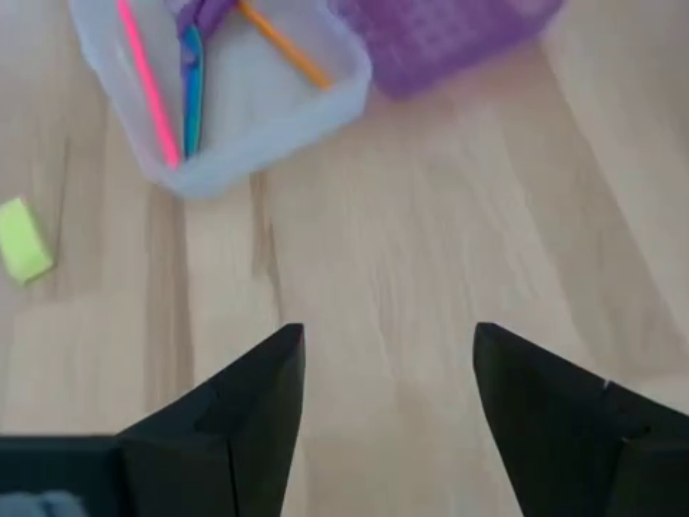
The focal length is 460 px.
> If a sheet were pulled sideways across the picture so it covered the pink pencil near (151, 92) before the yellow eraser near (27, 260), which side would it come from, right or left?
right
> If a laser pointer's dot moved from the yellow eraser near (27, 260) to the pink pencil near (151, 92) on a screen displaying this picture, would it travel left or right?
right
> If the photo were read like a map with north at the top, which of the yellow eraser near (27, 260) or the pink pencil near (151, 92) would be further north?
the pink pencil
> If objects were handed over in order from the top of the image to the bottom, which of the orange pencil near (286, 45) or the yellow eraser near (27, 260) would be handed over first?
the orange pencil
